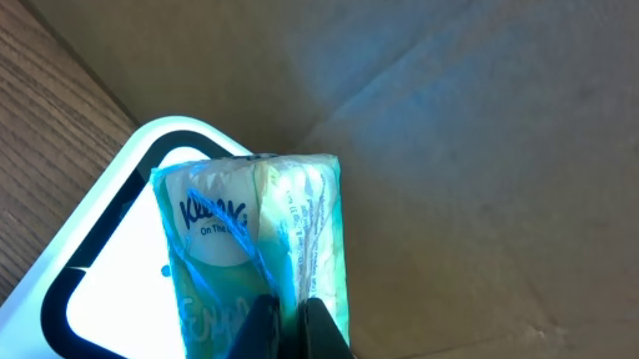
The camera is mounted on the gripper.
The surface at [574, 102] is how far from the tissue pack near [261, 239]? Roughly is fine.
Around 12 centimeters
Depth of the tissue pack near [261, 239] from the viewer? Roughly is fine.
Around 8 centimeters
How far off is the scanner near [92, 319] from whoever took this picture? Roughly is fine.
Around 12 centimeters
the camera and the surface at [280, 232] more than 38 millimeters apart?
Yes
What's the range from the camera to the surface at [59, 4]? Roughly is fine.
Around 23 centimeters
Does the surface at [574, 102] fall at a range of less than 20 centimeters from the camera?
Yes
